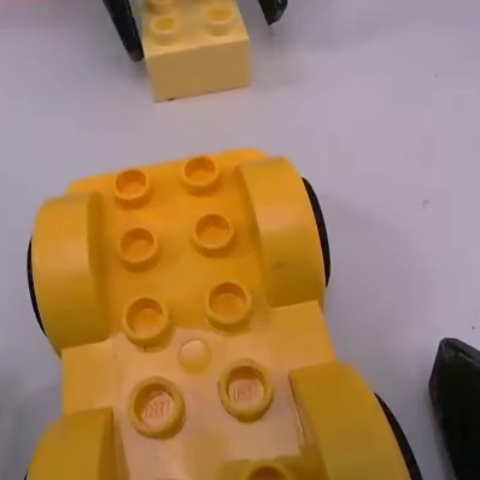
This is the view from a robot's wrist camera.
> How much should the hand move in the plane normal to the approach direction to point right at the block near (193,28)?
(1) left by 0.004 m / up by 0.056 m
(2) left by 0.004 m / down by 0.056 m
1
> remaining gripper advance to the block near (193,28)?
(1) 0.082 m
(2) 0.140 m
1
